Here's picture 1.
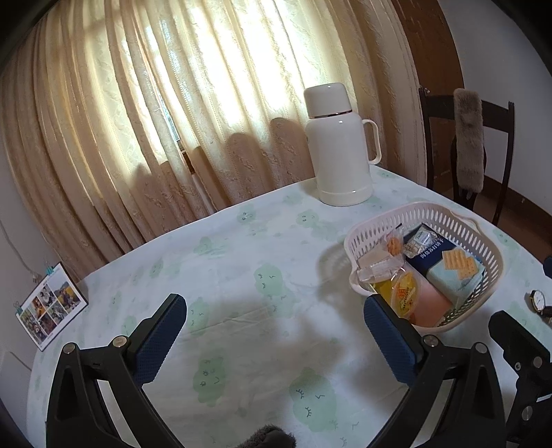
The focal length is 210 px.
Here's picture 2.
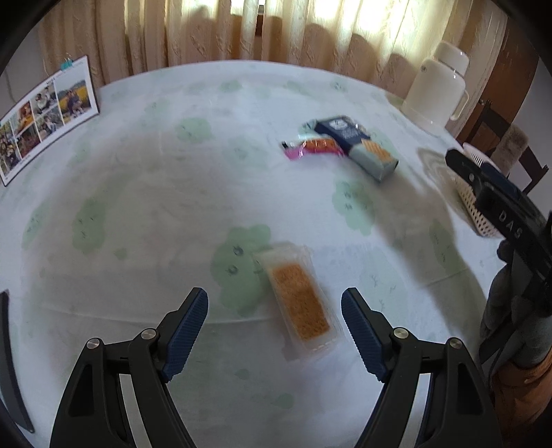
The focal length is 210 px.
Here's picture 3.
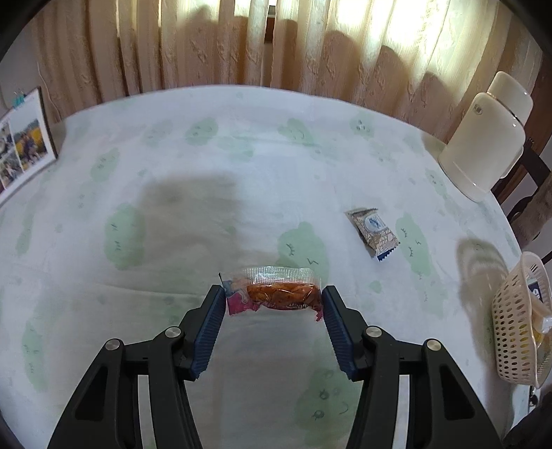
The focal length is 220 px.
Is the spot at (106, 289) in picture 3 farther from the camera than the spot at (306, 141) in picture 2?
no
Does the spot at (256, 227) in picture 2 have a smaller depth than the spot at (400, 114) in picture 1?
yes
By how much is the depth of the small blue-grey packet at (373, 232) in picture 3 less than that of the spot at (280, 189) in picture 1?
34.9 centimeters
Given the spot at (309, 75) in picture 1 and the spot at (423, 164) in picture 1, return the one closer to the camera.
the spot at (309, 75) in picture 1
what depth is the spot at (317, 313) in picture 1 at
23.9 centimeters
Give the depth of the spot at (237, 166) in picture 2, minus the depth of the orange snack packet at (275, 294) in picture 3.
8.9 centimeters
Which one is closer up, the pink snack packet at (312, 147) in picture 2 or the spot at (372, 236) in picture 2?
the spot at (372, 236) in picture 2
